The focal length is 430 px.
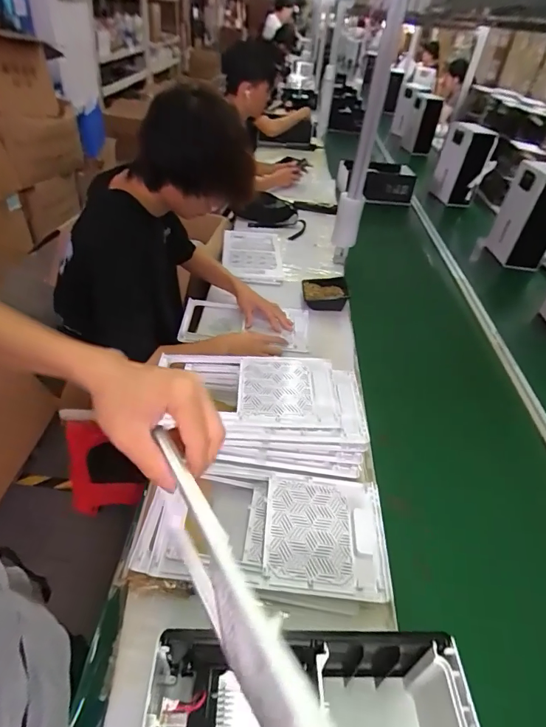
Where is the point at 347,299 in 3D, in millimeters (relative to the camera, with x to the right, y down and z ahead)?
(225, -192, 1300)

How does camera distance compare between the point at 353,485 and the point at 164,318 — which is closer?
the point at 353,485

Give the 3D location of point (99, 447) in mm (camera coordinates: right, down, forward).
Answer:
(-545, 264, 1362)

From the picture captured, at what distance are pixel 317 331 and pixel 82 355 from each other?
91.5 cm

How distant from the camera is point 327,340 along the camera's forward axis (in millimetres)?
1211

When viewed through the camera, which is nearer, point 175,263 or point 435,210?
point 175,263

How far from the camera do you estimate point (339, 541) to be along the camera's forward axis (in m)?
0.69

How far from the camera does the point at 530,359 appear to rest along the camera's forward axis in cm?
154.2

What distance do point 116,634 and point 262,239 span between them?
4.426ft

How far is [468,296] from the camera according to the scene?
4.695 ft

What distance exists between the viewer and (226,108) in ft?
2.69

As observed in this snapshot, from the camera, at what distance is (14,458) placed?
5.420ft

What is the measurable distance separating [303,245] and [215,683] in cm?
145.5

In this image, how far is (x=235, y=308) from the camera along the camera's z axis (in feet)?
4.06

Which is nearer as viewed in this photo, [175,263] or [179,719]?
[179,719]

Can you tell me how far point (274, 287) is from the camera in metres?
1.39

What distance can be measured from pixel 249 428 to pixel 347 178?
6.125ft

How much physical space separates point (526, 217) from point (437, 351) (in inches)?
30.92

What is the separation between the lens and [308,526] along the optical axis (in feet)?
2.30

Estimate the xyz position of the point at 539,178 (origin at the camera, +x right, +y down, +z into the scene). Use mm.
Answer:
(1000, -693, 1621)

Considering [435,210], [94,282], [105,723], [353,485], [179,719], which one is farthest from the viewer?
[435,210]

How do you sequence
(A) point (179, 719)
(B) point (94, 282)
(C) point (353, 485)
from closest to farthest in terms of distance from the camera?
(A) point (179, 719)
(C) point (353, 485)
(B) point (94, 282)

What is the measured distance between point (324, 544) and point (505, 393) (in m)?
0.89
